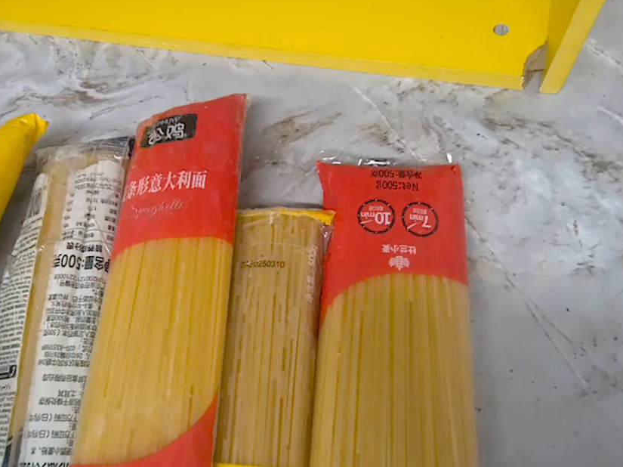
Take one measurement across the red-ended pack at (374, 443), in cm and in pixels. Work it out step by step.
Actual size ≈ 7.8 cm
Endpoints: (312, 443), (476, 443)
Size in pixels = 476 − 312 = 164 px
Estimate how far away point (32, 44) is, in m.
0.418
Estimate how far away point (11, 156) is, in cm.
33.5
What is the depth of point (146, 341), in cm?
26.4
